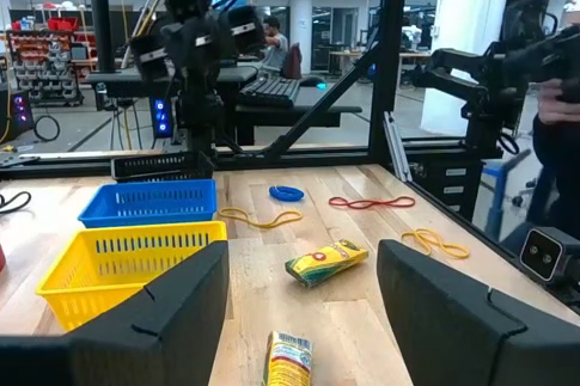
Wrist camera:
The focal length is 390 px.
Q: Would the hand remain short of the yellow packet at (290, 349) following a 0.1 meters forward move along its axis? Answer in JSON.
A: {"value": true}
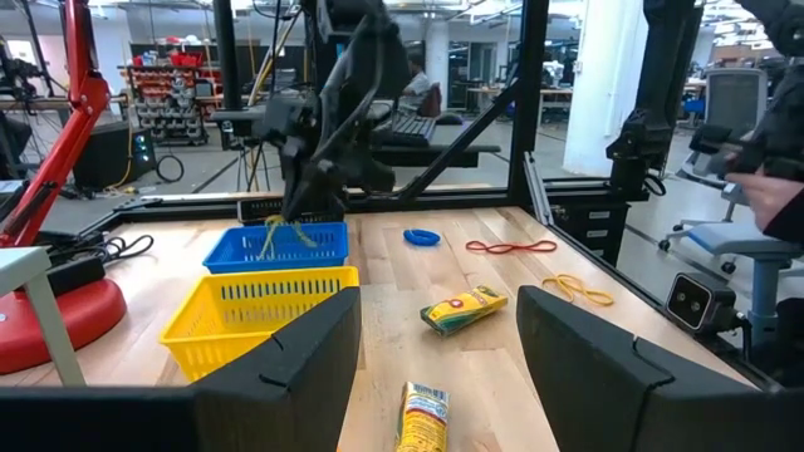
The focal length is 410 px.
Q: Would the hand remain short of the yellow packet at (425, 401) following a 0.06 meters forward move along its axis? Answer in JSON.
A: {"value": true}
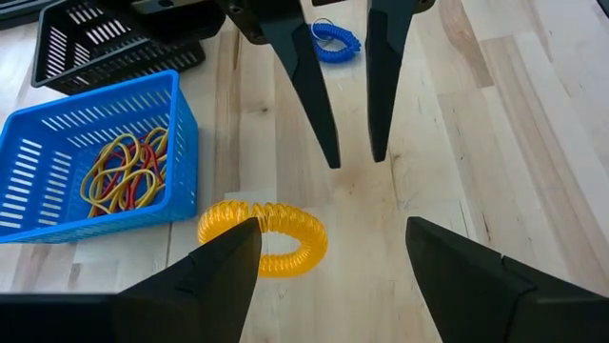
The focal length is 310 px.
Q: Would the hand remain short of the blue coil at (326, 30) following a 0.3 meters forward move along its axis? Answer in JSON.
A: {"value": false}
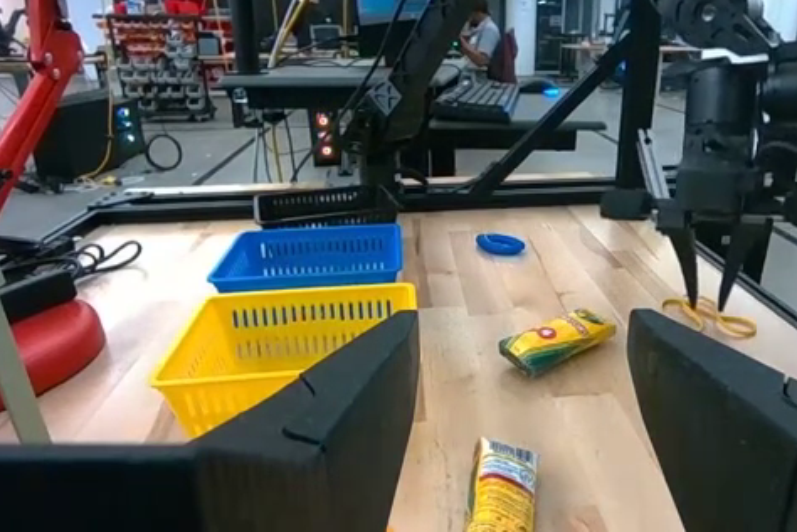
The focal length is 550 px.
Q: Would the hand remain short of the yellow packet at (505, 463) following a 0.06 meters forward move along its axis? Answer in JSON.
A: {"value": true}
